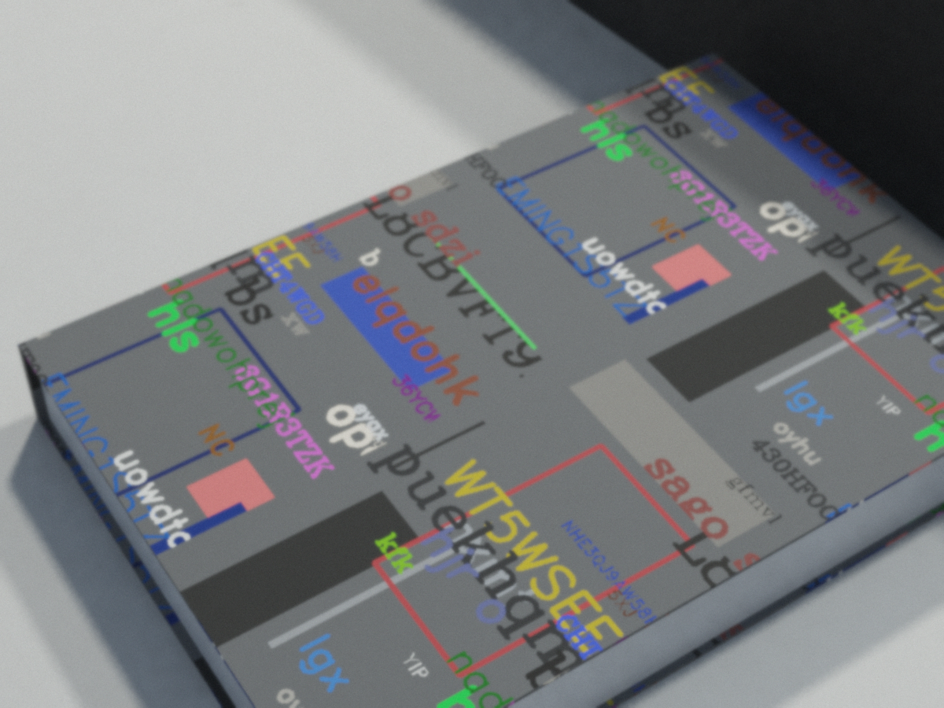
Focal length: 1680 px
Seen from the camera, the point at (589, 381) lies at a depth of 31.8 cm.
Measured point to point, the point at (33, 642) and the point at (236, 256) are 8.6 cm apart.
The point at (33, 642) sits 30.3 cm from the camera.
The distance from the camera to the point at (236, 256) is 34.0 cm.
Between the point at (639, 614) and the point at (348, 201), the nearer to the camera turns out to be the point at (639, 614).
The z-distance from the camera to the point at (797, 134) is 36.8 cm.
